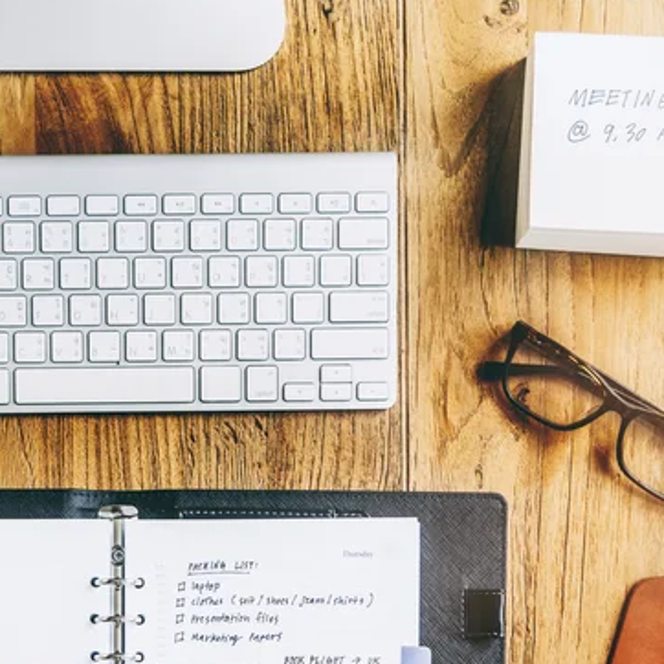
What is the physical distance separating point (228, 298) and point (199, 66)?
16cm

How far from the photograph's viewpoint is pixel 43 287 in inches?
27.3

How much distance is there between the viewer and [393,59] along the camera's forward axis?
732 millimetres

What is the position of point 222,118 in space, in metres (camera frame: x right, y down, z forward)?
(-0.08, -0.15, 0.73)

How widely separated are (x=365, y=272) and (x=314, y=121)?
12cm

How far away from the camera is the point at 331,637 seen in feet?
2.31

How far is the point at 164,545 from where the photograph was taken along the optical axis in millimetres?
711

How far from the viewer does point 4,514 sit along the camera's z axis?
2.34 ft

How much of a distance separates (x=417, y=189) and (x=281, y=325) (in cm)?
14

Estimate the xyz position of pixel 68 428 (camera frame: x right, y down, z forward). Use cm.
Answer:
(-18, 7, 72)

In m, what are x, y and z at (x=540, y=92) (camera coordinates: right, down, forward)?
(0.13, -0.15, 0.66)

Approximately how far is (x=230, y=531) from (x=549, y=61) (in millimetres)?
375

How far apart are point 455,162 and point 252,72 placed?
0.16 metres

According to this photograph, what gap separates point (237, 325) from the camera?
27.3 inches

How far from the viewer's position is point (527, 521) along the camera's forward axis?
0.71 meters

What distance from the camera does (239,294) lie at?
69cm

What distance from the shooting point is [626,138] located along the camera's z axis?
2.15ft

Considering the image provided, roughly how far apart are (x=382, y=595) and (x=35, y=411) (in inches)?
10.4
